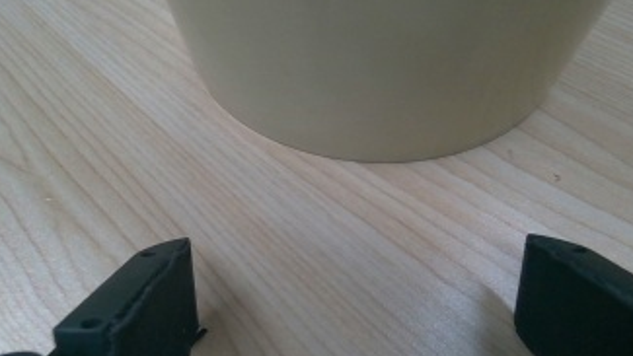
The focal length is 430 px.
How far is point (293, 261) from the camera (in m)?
0.11
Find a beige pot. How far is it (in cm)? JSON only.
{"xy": [367, 78], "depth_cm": 9.8}
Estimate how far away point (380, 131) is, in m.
0.11
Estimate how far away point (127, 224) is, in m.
0.12
